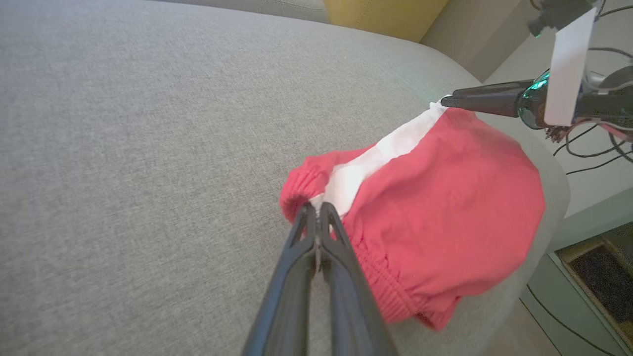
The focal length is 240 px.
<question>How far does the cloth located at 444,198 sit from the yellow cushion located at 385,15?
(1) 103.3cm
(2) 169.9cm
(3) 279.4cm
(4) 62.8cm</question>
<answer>(4) 62.8cm</answer>
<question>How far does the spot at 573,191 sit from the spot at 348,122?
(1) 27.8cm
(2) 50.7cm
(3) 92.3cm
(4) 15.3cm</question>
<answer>(3) 92.3cm</answer>
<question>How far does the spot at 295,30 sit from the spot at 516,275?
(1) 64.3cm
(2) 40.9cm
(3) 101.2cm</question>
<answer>(2) 40.9cm</answer>
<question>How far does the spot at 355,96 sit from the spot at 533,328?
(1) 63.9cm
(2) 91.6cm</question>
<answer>(2) 91.6cm</answer>
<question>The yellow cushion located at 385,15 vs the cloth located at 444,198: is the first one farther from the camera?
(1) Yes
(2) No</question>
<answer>(1) Yes</answer>
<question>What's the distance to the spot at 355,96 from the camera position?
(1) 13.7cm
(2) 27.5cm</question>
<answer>(2) 27.5cm</answer>
